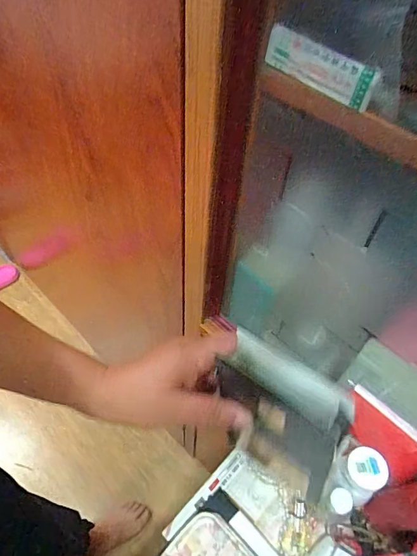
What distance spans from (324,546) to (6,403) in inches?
46.30

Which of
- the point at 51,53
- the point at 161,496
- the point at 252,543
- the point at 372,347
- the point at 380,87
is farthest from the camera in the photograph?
the point at 161,496

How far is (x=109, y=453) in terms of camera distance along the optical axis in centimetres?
123.9

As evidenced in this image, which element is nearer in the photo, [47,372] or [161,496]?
[47,372]

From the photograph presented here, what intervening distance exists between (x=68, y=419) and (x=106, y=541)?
0.386m

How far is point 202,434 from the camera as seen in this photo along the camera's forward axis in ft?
3.965

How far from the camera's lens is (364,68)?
24.4 centimetres

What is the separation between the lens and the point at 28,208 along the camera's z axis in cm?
137.6

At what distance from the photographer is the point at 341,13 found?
0.867ft

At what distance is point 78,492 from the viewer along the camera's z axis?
1146 mm

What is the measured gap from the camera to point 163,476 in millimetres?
1177

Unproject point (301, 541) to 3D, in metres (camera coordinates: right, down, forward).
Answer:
(0.104, 0.294, 0.444)

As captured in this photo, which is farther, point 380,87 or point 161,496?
point 161,496

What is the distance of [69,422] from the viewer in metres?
1.298

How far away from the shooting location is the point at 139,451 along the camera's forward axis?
1236 millimetres

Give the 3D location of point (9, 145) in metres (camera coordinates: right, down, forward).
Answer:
(-0.542, -0.359, 1.082)

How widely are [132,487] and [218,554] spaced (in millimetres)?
856

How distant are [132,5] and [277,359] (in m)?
0.329

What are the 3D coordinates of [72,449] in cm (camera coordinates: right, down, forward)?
(-42.3, 53.5, 123.7)

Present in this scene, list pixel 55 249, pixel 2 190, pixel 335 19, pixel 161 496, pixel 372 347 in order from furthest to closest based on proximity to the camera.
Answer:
pixel 55 249 → pixel 2 190 → pixel 161 496 → pixel 372 347 → pixel 335 19

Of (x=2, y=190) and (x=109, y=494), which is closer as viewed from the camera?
(x=109, y=494)

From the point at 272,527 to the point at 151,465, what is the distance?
839mm

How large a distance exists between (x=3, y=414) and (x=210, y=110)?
1226mm
